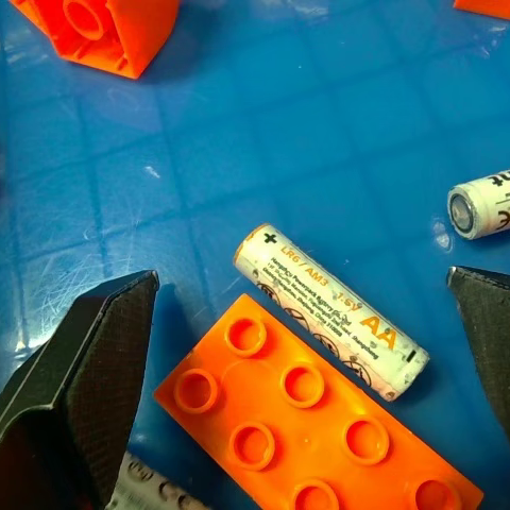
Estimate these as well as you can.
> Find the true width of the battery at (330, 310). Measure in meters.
0.014 m.
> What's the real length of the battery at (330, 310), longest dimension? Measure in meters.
0.049 m.
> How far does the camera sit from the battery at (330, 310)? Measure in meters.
0.096 m.
